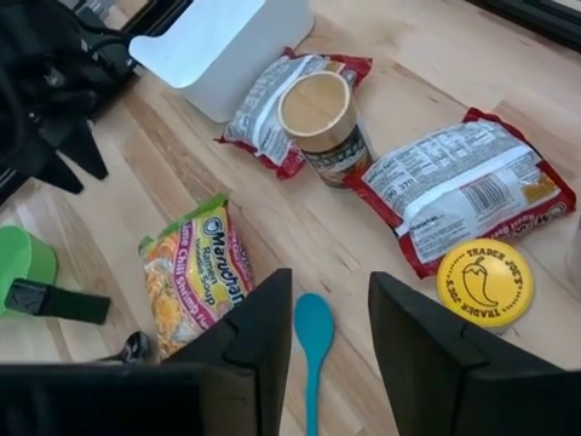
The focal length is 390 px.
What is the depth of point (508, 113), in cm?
35.6
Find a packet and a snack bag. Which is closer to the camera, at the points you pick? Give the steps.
Packet: at (466, 187), depth ≈ 29.2 cm
Snack bag: at (200, 282), depth ≈ 36.0 cm
Compare the depths: 29.2 < 36.0
Closer: packet
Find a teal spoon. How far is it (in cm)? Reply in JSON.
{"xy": [315, 327], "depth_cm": 34.5}
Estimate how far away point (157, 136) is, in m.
0.516
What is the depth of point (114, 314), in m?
0.443
